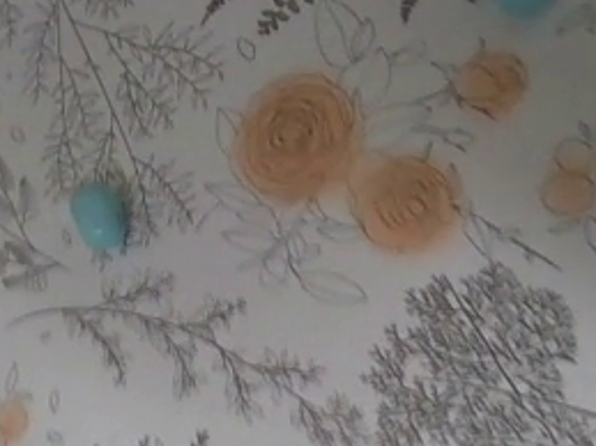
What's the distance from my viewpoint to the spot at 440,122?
Roughly 26.0 cm
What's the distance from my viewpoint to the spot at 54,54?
Roughly 32.3 cm
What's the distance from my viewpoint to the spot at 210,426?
Roughly 25.9 cm
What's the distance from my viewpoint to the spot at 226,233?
Roughly 27.5 cm
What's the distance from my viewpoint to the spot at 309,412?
Roughly 24.9 cm
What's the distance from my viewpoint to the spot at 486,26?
Roughly 26.4 cm
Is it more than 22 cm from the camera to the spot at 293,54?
Yep
